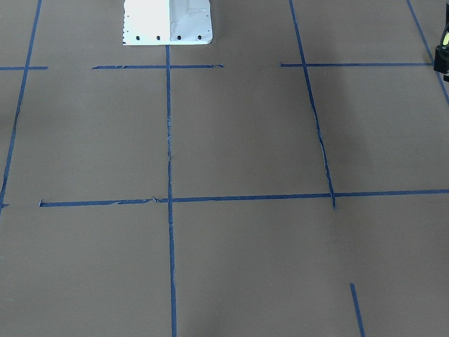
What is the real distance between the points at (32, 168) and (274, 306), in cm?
65.2
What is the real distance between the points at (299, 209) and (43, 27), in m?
0.89
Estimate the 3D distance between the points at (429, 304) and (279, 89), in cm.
62.4
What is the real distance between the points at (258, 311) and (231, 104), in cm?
52.3
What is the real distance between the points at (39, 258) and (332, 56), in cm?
96.4
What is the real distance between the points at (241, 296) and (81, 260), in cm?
36.1
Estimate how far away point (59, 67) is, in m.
0.98
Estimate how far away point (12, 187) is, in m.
0.83
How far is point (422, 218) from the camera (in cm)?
84.5
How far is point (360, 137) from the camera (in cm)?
92.7
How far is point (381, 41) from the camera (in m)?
1.07
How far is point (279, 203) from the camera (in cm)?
84.4
